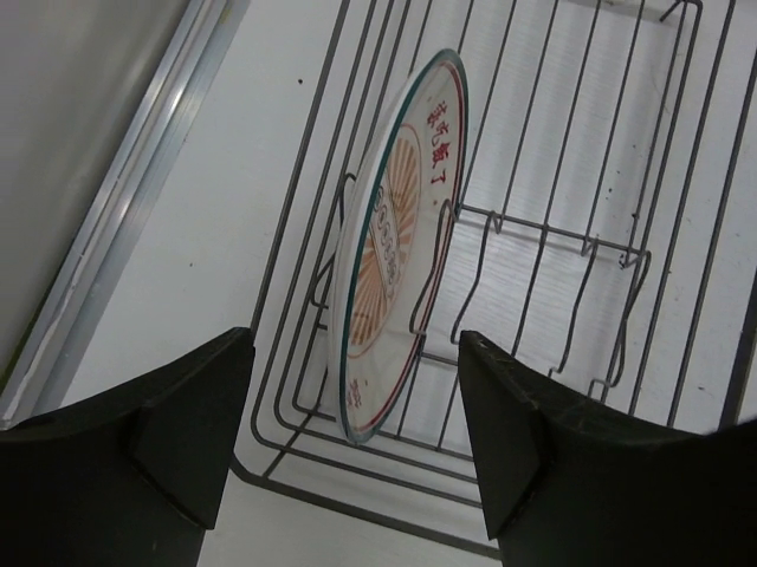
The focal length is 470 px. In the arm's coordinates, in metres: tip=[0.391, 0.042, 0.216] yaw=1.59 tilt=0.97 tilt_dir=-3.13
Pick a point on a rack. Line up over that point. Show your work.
Rack: at (597, 123)
Going straight down, the gripper lands at: (353, 339)
Error right in the picture ≈ 0.179 m
Error up in the picture ≈ 0.161 m
Picture right, in the arm's axes = (cos(yaw), sin(yaw)) = (cos(1.59), sin(1.59)) = (-0.019, 1.000)
Picture up, in the arm's axes = (-sin(yaw), cos(yaw)) = (-1.000, -0.019)
Move = error right × picture right + error up × picture up = 0.179 × (-0.019, 1.000) + 0.161 × (-1.000, -0.019) = (-0.164, 0.176) m
New position = tip + move = (0.391, 0.042) + (-0.164, 0.176) = (0.227, 0.218) m
Distance to move = √((-0.164)² + 0.176²) = 0.241 m
Already lined up (within 0.02 m)? 0.241 ≥ 0.02, so no
